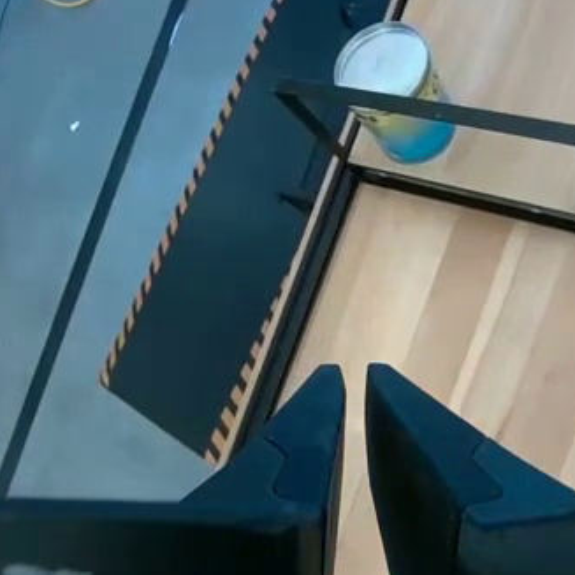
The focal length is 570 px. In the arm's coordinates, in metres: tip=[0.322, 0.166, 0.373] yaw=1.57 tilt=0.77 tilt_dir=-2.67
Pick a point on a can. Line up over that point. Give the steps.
Can: pixel (384, 64)
Where the gripper would land: (516, 454)
Gap right in the image: about -0.043 m
Gap up in the image: about 0.258 m
Image right, in the arm's axes = (cos(yaw), sin(yaw)) = (cos(1.57), sin(1.57)) = (0.001, 1.000)
Image up, in the arm's axes = (-sin(yaw), cos(yaw)) = (-1.000, 0.001)
Move = gap right * image right + gap up * image up = -0.043 * (0.001, 1.000) + 0.258 * (-1.000, 0.001) = (-0.258, -0.043) m
Goal = tip + move = (0.322, 0.166) + (-0.258, -0.043) = (0.064, 0.123) m
Length of the move = sqrt((-0.258)^2 + (-0.043)^2) = 0.262 m
Already lined up (within 0.02 m)? 0.262 >= 0.02, so no
